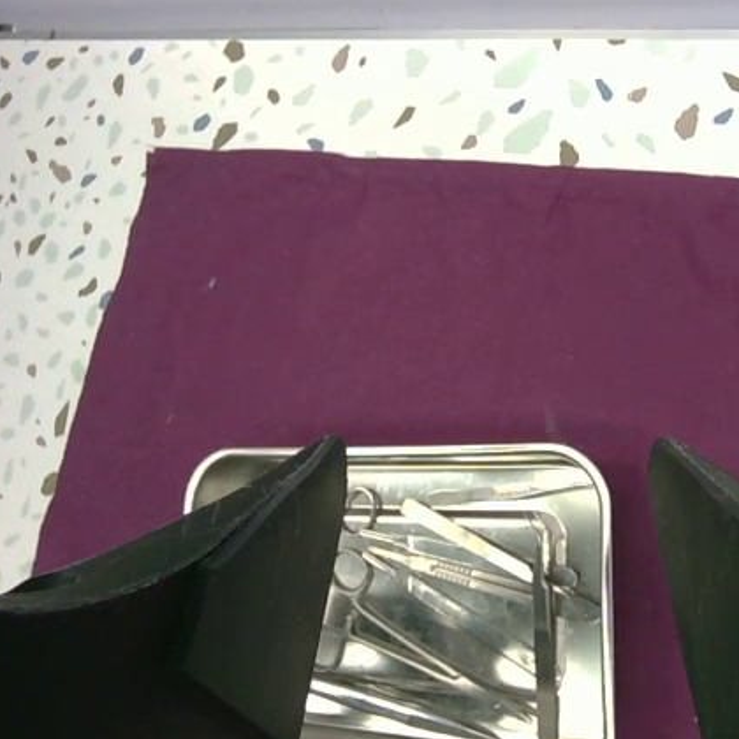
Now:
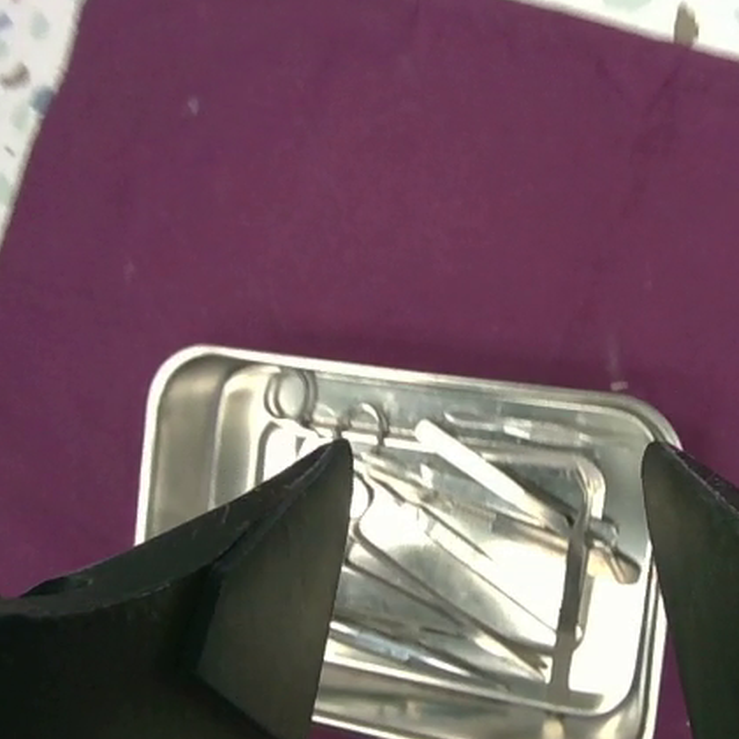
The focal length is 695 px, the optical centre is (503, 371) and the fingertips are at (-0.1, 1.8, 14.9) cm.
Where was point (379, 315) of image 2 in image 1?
[364, 416]
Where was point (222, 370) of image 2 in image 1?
[244, 476]
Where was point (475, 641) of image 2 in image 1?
[468, 693]
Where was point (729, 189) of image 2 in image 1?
[619, 268]
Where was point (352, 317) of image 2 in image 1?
[343, 420]
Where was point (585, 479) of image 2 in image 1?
[546, 530]
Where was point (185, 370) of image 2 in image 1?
[212, 473]
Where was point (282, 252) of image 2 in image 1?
[284, 381]
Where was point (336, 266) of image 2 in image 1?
[326, 384]
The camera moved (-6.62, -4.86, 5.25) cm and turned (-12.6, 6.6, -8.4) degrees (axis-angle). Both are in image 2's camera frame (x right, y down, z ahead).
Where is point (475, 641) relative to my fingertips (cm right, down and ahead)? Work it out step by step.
In image 1: (468, 693)
Lens distortion: small
Corrected for the turn = (468, 693) rotated by (12.6, -6.6, 8.4) degrees = (359, 512)
Parallax in y = 512 − 641 = -129 px
Pixels from centre = 512 − 371 = 141 px
Depth = (focal length × move down − pixels from centre × move ahead) ÷ parallax = (695 × (-4.86) − 141 × 5.25) ÷ (-129) = (-3377.7 − 740.25) ÷ (-129) = -4117.95 ÷ (-129) = 31.9 cm
Right of the camera = (x − centre x) × depth ÷ focal length = (475 − 503) × 31.9 ÷ 695 = -1.3 cm
Down from the camera = (y − centre y) × depth ÷ focal length = (641 − 371) × 31.9 ÷ 695 = 12.4 cm
From the fingertips = (right, down, depth) − fingertips = (-1.3, 12.4, 31.9) − (-0.1, 1.8, 14.9) = (-1.2, 10.6, 17.0) cm
Between the fingers? no
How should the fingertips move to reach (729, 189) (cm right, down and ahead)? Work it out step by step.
In image 1: (619, 268)
Lens distortion: small
Corrected for the turn = (619, 268) rotated by (12.6, -6.6, 8.4) degrees = (568, 120)
Parallax in x = 568 − 729 = -161 px
Pixels from centre = 568 − 503 = 65 px
Depth = (focal length × move right − pixels from centre × move ahead) ÷ parallax = (695 × (-6.62) − 65 × 5.25) ÷ (-161) = (-4600.9 − 341.25) ÷ (-161) = -4942.15 ÷ (-161) = 30.7 cm
Right of the camera = (x − centre x) × depth ÷ focal length = (729 − 503) × 30.7 ÷ 695 = 10.0 cm
Down from the camera = (y − centre y) × depth ÷ focal length = (189 − 371) × 30.7 ÷ 695 = -8.0 cm
From the fingertips = (right, down, depth) − fingertips = (10.0, -8.0, 30.7) − (-0.1, 1.8, 14.9) = (10.1, -9.8, 15.8) cm
Between the fingers? no
